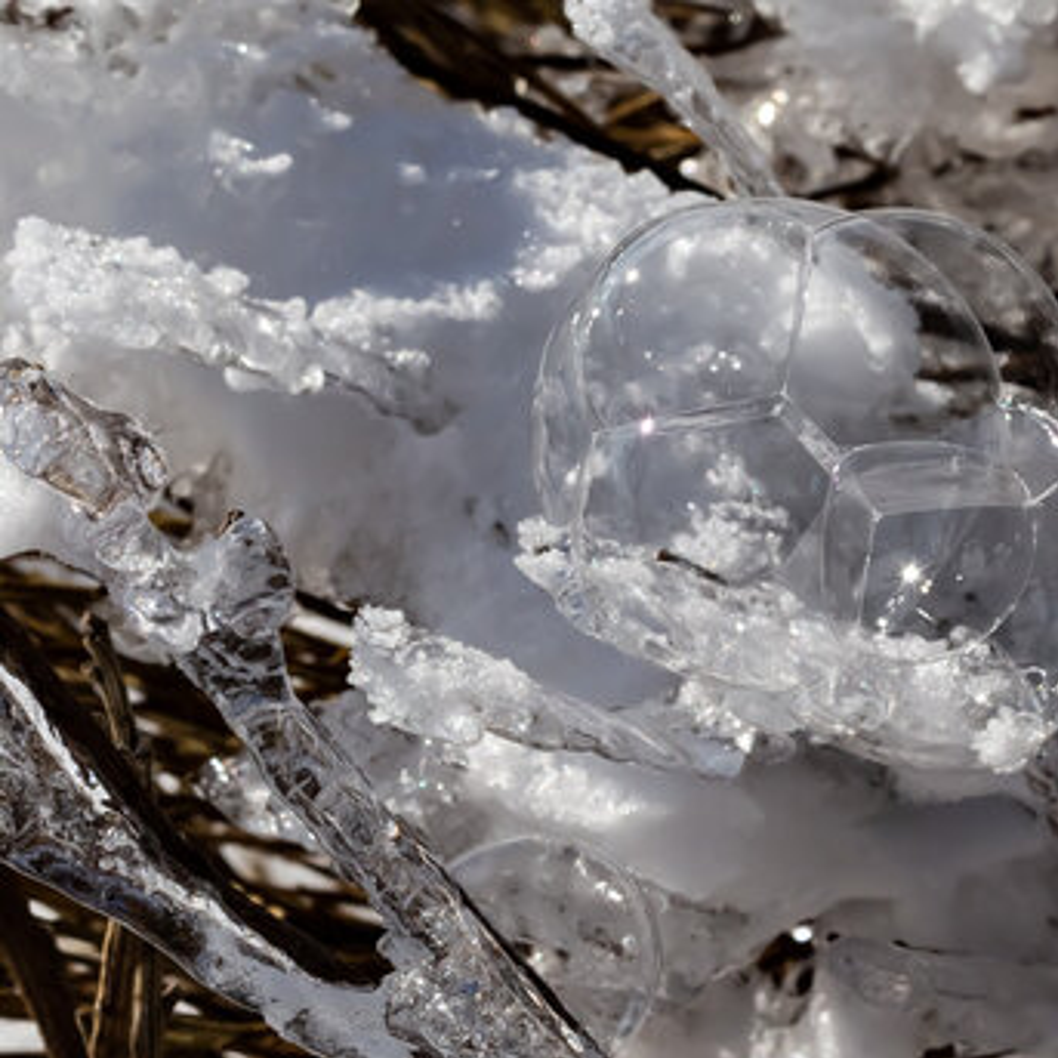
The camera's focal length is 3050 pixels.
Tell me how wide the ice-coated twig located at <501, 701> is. Roughly 0.9 centimeters
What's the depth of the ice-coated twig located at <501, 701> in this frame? Roughly 30.9 centimeters
